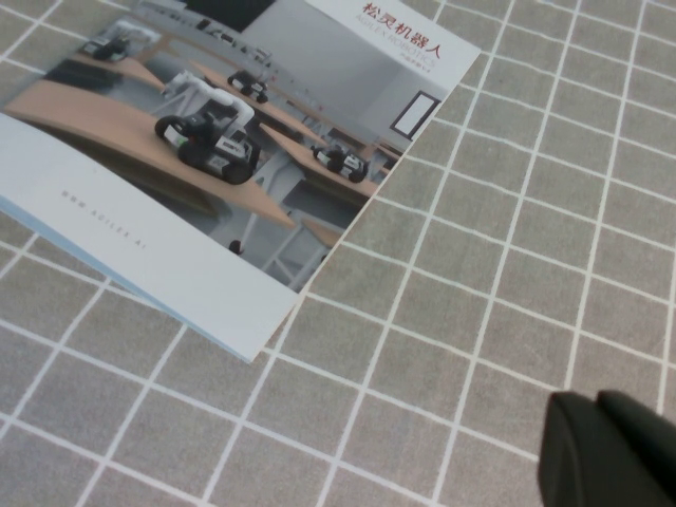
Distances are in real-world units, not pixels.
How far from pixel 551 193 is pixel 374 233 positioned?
0.120 meters

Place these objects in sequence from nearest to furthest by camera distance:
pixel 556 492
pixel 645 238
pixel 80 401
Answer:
pixel 556 492
pixel 80 401
pixel 645 238

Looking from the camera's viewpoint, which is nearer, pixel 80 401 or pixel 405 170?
pixel 80 401

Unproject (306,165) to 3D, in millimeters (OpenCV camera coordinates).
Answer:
(-18, -62, 388)

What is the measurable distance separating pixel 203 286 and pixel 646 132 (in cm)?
31.6

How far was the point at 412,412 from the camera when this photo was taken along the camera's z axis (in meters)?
0.320

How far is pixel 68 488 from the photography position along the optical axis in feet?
0.929

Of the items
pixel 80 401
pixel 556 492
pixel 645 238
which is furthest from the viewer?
pixel 645 238

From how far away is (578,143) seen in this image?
428 millimetres

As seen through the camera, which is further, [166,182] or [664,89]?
[664,89]

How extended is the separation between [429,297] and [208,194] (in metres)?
0.138

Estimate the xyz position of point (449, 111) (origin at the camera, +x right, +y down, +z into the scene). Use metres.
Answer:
(0.076, -0.104, 0.430)

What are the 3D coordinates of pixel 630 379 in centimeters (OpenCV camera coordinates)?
(15.7, 6.0, 34.4)

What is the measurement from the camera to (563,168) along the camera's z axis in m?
0.415

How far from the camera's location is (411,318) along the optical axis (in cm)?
34.7

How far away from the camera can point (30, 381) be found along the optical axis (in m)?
0.304

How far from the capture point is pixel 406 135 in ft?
1.353

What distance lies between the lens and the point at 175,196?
14.21 inches

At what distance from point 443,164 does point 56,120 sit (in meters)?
0.233

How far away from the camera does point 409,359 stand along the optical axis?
13.16 inches

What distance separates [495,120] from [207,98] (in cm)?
18.9

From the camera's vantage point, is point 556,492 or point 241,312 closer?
point 556,492

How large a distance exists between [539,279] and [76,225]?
0.846 ft
